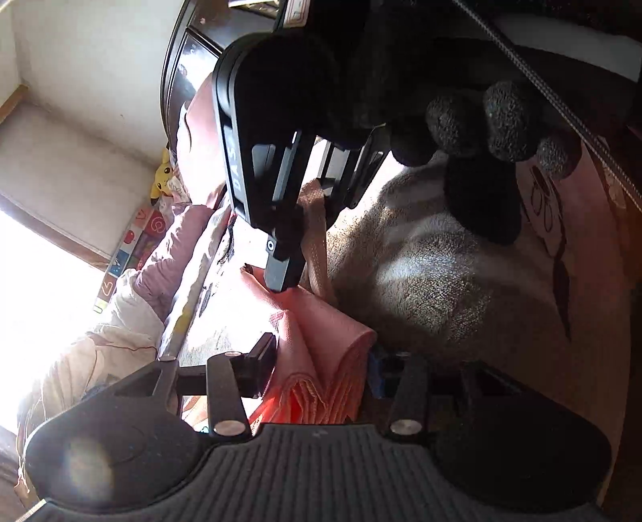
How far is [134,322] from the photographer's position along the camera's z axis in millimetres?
883

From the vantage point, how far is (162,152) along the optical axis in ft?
4.924

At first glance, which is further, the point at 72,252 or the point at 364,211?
the point at 72,252

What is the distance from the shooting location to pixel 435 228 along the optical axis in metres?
0.130

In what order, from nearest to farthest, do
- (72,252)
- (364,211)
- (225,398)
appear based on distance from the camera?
(225,398) → (364,211) → (72,252)

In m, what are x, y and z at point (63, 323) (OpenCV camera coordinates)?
(-1.602, 0.348, 1.356)

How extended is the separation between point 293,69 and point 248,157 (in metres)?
0.035

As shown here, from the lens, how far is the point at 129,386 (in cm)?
7.3

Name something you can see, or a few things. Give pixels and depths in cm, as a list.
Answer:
- bag (321,341): 13.8 cm

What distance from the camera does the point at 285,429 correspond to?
0.059 metres

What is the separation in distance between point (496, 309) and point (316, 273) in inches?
3.97

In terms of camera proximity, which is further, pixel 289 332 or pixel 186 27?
pixel 186 27

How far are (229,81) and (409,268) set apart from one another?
0.356 feet

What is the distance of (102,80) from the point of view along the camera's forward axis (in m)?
0.990

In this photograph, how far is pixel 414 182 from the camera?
0.494ft

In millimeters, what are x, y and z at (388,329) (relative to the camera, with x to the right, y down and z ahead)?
(32, 28, 134)

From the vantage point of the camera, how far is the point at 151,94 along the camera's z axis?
43.75 inches
